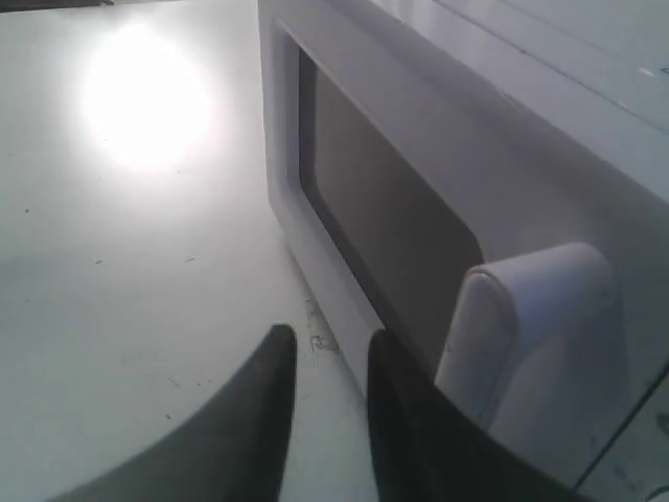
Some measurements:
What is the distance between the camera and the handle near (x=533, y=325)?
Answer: 128 millimetres
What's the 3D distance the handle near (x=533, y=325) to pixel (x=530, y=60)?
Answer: 94 millimetres
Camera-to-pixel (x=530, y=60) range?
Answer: 173 millimetres
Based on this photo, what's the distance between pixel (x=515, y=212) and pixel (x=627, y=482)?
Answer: 82 millimetres
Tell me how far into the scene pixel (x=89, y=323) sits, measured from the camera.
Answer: 410 millimetres
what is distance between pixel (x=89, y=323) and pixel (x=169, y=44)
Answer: 612 millimetres
